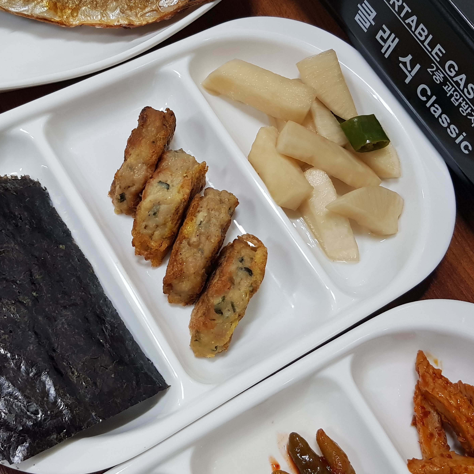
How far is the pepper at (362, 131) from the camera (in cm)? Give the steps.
Endpoints: (355, 116), (374, 150)
Real span ~ 2.1 cm
Apparent span = sqrt((374 - 355)**2 + (150 - 116)**2) = 39 px
Focal length ~ 510 px
Depth = focal length * real span / apparent span = 510 * 2.1 / 39 = 27.5 cm
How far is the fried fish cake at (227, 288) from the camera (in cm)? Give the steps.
Endpoints: (254, 236), (197, 356)
Real span ~ 6.5 cm
Apparent span = sqrt((254 - 197)**2 + (356 - 236)**2) = 133 px
Depth = focal length * real span / apparent span = 510 * 6.5 / 133 = 24.9 cm
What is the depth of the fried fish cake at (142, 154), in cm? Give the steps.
Endpoints: (167, 108), (117, 213)
Real span ~ 6.2 cm
Apparent span = sqrt((167 - 117)**2 + (213 - 108)**2) = 116 px
Depth = focal length * real span / apparent span = 510 * 6.2 / 116 = 27.3 cm
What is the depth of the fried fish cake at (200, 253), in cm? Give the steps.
Endpoints: (219, 190), (174, 303)
Real span ~ 6.1 cm
Apparent span = sqrt((219 - 174)**2 + (303 - 190)**2) = 122 px
Depth = focal length * real span / apparent span = 510 * 6.1 / 122 = 25.5 cm
